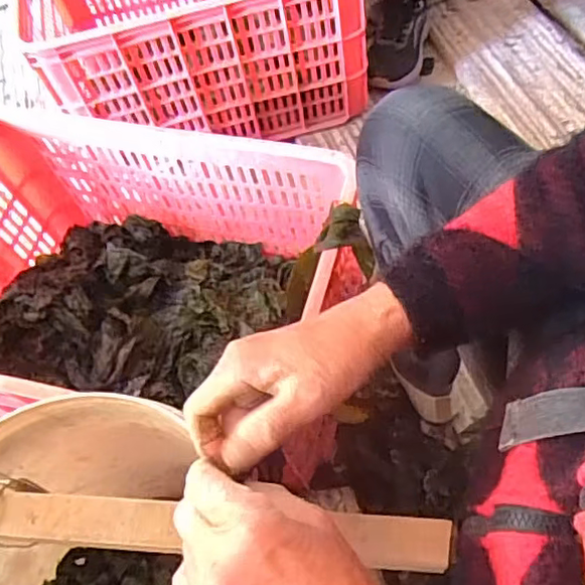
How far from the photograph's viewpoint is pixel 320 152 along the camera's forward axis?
28.53 inches

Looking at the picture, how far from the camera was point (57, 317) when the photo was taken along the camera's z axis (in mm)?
876

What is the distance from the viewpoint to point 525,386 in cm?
39.7

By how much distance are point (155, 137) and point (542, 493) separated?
62.9 centimetres

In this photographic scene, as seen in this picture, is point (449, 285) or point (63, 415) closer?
point (449, 285)

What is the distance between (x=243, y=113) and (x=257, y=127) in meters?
0.041

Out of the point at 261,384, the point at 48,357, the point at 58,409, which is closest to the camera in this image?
the point at 261,384

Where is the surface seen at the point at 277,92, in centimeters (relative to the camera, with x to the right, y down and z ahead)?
(-2.2, -33.9, 106.0)

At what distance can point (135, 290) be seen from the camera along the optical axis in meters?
0.898

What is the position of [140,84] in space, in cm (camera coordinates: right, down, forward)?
(-23.1, -32.2, 98.9)

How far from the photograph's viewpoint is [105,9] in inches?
47.29

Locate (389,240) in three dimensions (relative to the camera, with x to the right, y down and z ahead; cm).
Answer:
(8.9, -4.7, 55.5)

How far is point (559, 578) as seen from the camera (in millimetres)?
287

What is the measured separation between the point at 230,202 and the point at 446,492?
493mm

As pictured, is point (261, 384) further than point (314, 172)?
No

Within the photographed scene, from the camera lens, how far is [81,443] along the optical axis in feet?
2.058

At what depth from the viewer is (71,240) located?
3.423 feet

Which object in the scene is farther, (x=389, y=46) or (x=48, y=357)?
(x=389, y=46)

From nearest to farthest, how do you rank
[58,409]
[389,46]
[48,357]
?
[58,409]
[48,357]
[389,46]

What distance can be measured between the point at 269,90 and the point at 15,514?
0.804 m

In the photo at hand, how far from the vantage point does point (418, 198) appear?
0.479m

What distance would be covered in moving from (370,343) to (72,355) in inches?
25.48

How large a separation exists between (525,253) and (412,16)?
98.4 centimetres
